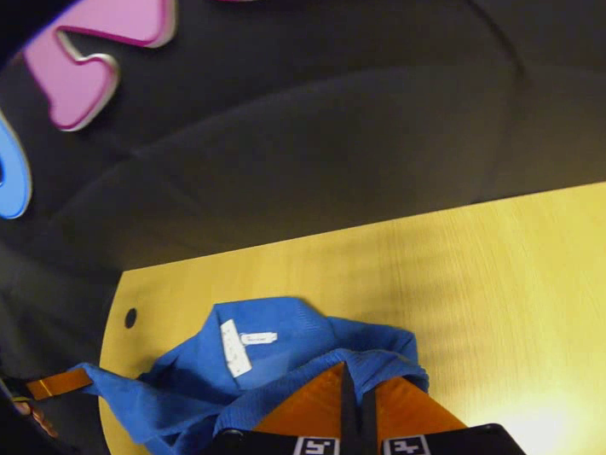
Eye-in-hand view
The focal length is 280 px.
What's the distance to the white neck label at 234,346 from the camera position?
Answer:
Its depth is about 32.1 cm.
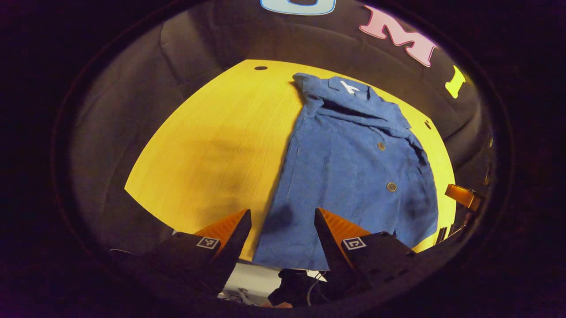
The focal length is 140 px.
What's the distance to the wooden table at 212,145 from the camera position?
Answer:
Its depth is about 24.7 cm.
